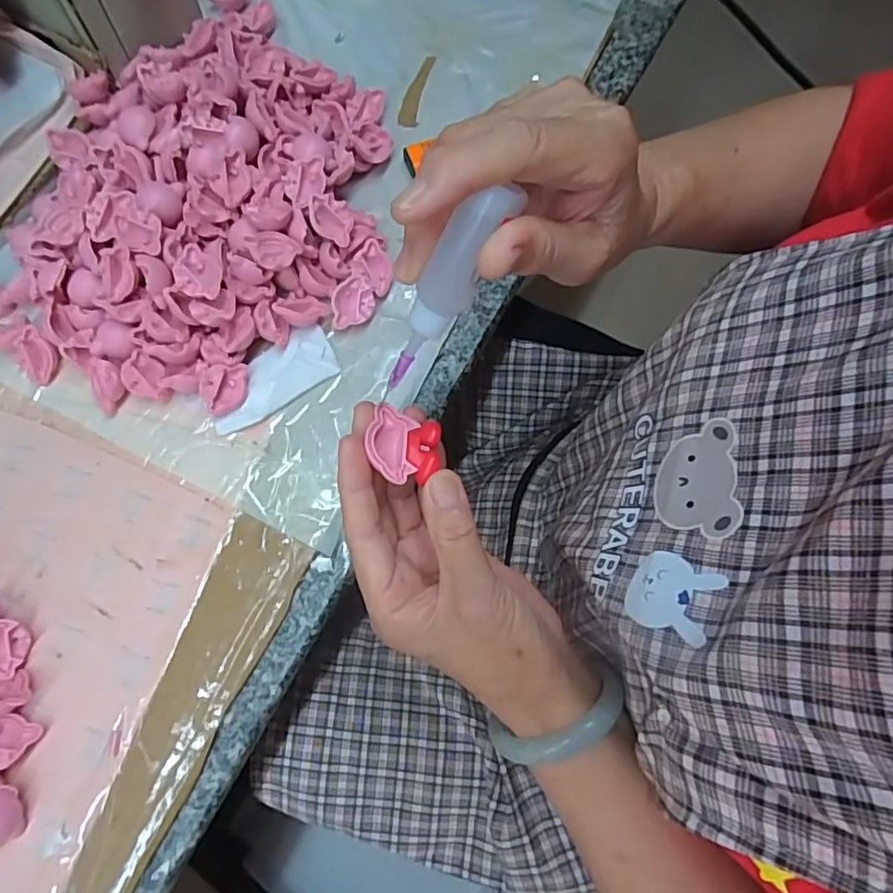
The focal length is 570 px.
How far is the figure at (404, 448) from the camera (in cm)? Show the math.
Endpoints: (392, 405), (392, 483)
Real size ≈ 3.5 cm
Size in the image = 483 - 405 = 78 px
Depth = focal length * real size / size in the image = 570 * 3.5 / 78 = 25.6 cm
